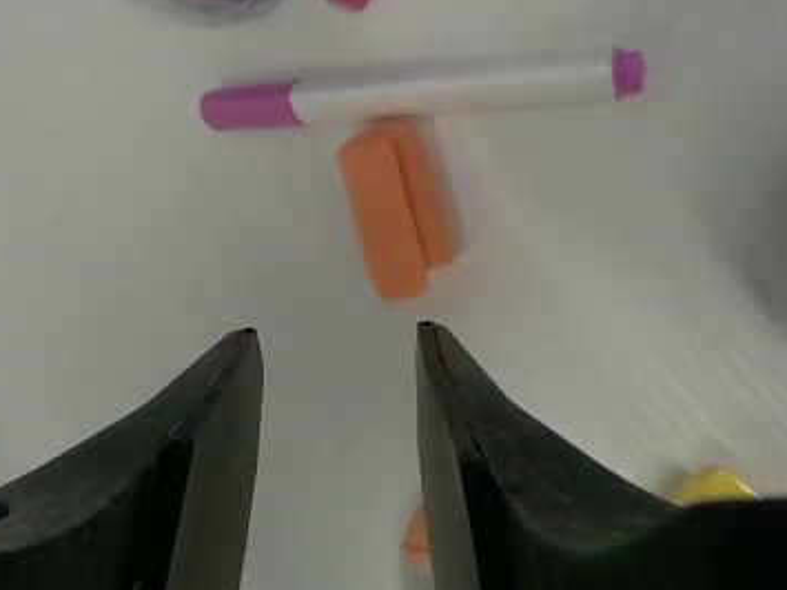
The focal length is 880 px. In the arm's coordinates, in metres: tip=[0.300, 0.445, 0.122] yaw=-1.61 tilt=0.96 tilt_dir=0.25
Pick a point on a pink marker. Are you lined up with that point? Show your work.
Pink marker: at (537, 80)
Going straight down, the gripper lands at: (480, 313)
Gap right in the image ≈ 0.018 m
Gap up in the image ≈ 0.059 m
Image right, in the arm's axes = (cos(yaw), sin(yaw)) = (cos(-1.61), sin(-1.61)) = (-0.039, -0.999)
Image up, in the arm's axes = (-sin(yaw), cos(yaw)) = (0.999, -0.039)
Move = gap right × image right + gap up × image up = 0.018 × (-0.039, -0.999) + 0.059 × (0.999, -0.039) = (0.058, -0.020) m
Goal = tip + move = (0.300, 0.445) + (0.058, -0.020) = (0.358, 0.425) m
Length of the move = √(0.058² + (-0.020)²) = 0.061 m
Lined up (within 0.02 m)? 0.061 ≥ 0.02, so no
